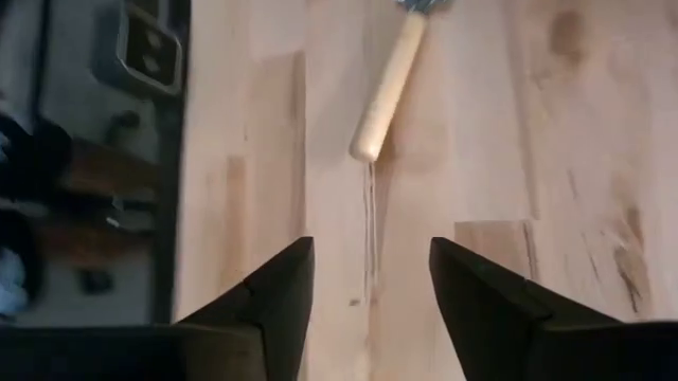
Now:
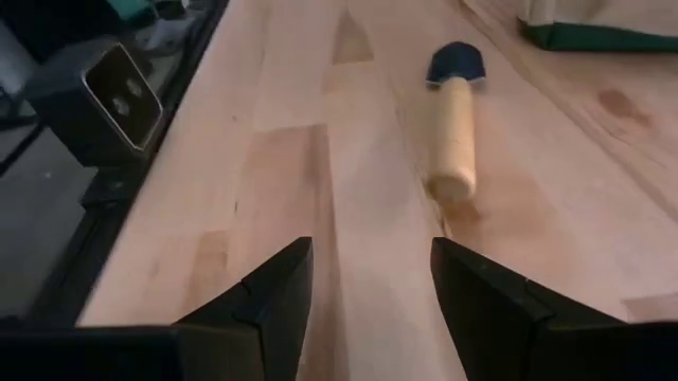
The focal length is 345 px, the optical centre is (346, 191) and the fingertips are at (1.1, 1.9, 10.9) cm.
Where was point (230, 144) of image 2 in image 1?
[235, 72]
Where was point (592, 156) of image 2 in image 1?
[504, 103]
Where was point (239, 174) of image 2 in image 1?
[244, 105]
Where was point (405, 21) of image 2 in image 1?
out of view
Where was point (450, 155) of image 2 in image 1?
[362, 135]
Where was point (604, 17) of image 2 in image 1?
out of view
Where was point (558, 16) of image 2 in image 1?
out of view
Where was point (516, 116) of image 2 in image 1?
[463, 49]
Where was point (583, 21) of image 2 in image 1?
out of view
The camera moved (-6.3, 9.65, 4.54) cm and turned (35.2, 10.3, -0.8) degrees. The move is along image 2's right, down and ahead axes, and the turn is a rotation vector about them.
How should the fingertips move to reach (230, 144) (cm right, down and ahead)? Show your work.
Match in image 1: (235, 72)
Lens distortion: small
With the camera's turn undone = (235, 72) rotated by (-35.2, -10.3, 0.8) degrees = (163, 289)
Disparity in y = 289 - 144 = 145 px
Pixels from centre = 289 - 191 = 98 px
Depth = (focal length · move down - pixels from centre · move ahead) / disparity = (345 · 9.65 - 98 · 4.54) / 145 = (3329.25 - 444.92) / 145 = 2884.33 / 145 = 19.9 cm
Right of the camera = (x - centre x) · depth / focal length = (230 - 346) · 19.9 / 345 = -6.7 cm
Down from the camera = (y - centre y) · depth / focal length = (144 - 191) · 19.9 / 345 = -2.7 cm
From the fingertips = (right, down, depth) - fingertips = (-6.7, -2.7, 19.9) - (1.1, 1.9, 10.9) = (-7.8, -4.6, 9.0) cm
Would closing now pinch that exact spot? no
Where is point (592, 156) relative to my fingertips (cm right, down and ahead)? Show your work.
Match in image 1: (504, 103)
Lens distortion: small
With the camera's turn undone = (504, 103) rotated by (-35.2, -10.3, 0.8) degrees = (437, 324)
Disparity in y = 324 - 156 = 168 px
Pixels from centre = 324 - 191 = 133 px
Depth = (focal length · move down - pixels from centre · move ahead) / disparity = (345 · 9.65 - 133 · 4.54) / 168 = (3329.25 - 603.82) / 168 = 2725.43 / 168 = 16.2 cm
Right of the camera ≈ 11.7 cm
Down from the camera ≈ -1.7 cm
From the fingertips = (right, down, depth) - fingertips = (11.7, -1.7, 16.2) - (1.1, 1.9, 10.9) = (10.6, -3.6, 5.3) cm
Would closing now pinch that exact spot? no
